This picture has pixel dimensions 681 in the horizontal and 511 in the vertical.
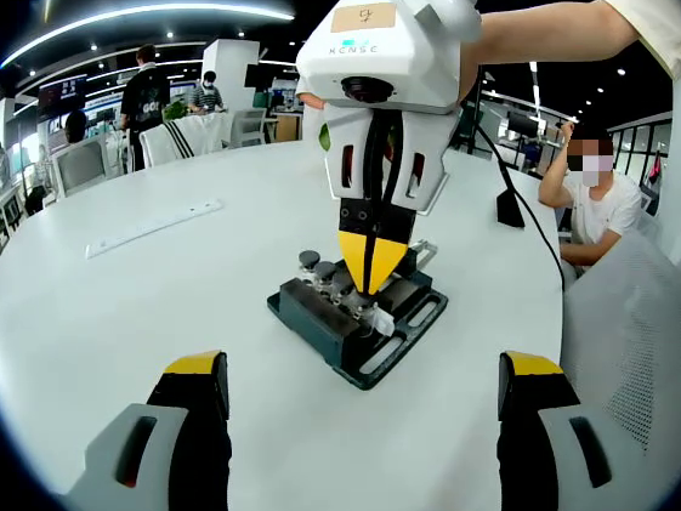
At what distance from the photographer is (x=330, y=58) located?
0.075 m

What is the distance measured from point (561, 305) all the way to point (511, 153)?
4.782m

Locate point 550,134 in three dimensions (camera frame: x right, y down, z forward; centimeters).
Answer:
(416.2, -242.0, 341.4)

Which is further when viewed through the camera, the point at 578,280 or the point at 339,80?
the point at 578,280

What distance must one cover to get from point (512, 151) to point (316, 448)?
5.126 m

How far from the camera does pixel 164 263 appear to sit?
0.296m

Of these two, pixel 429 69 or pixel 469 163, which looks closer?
pixel 429 69

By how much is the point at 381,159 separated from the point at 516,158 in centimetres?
490.3

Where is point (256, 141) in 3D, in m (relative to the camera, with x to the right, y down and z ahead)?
(-1.037, -1.369, 2.790)

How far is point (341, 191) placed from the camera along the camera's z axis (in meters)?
0.164

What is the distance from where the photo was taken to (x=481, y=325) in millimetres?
243

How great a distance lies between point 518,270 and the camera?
1.125ft

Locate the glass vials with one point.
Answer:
[323, 278]

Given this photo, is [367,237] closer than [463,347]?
Yes

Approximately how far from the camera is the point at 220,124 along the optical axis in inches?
36.98

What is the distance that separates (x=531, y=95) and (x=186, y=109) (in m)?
6.103

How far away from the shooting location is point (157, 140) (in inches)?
29.14

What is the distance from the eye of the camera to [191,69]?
3891 millimetres
